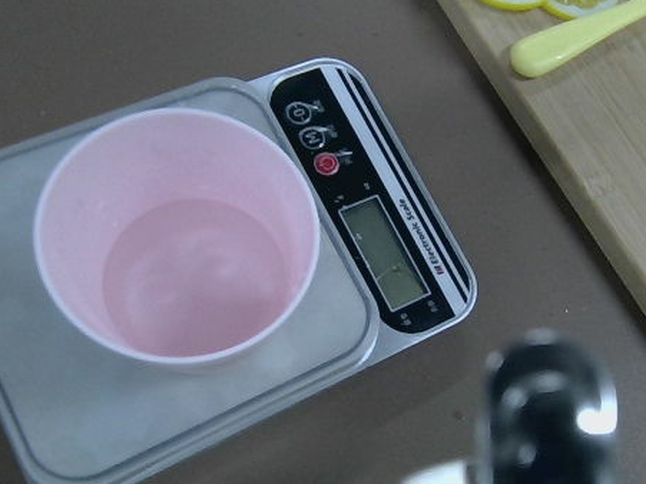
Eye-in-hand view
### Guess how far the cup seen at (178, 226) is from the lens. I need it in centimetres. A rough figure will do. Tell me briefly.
The camera sees the cup seen at (178, 226) at a depth of 25 centimetres.

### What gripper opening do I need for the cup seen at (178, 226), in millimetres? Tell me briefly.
The physical width of the cup seen at (178, 226) comes out to 77 millimetres.

